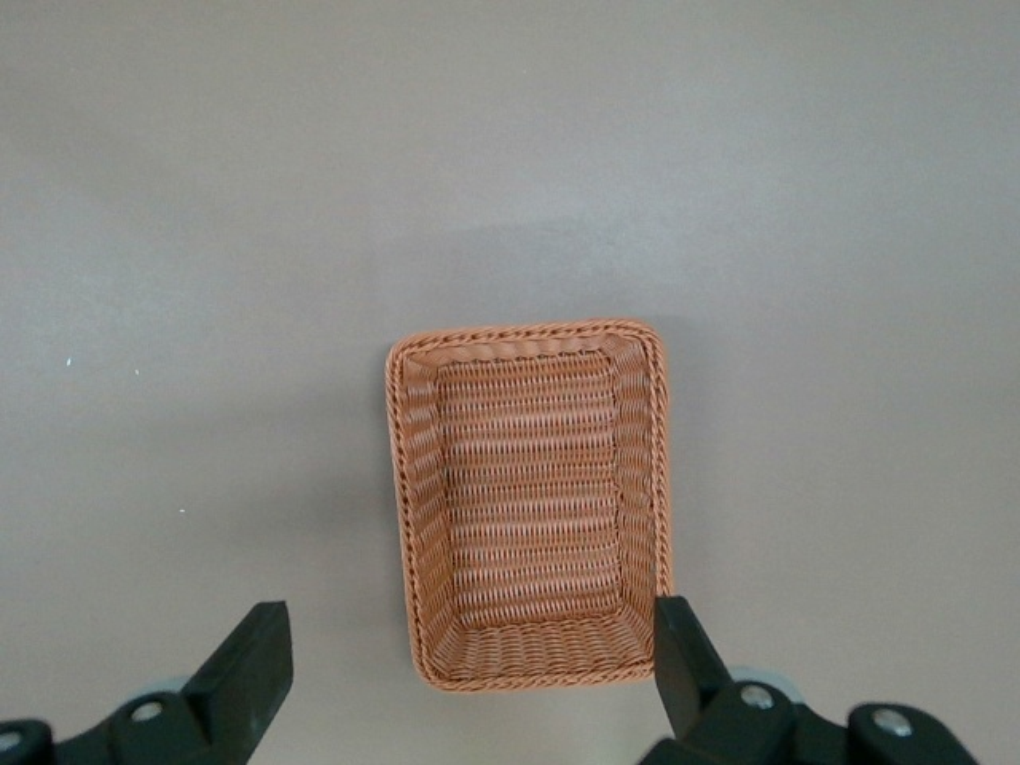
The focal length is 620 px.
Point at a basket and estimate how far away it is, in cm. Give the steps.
Position in the image: (529, 429)
Endpoints: (522, 326), (545, 686)
Apparent size = sqrt((545 - 522)**2 + (686 - 326)**2) = 361 px
Physical size ~ 33.5 cm
Distance from the camera = focal length * physical size / apparent size = 620 * 33.5 / 361 = 57.5 cm
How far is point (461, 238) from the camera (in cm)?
58.0
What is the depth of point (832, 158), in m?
0.565
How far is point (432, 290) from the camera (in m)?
0.587
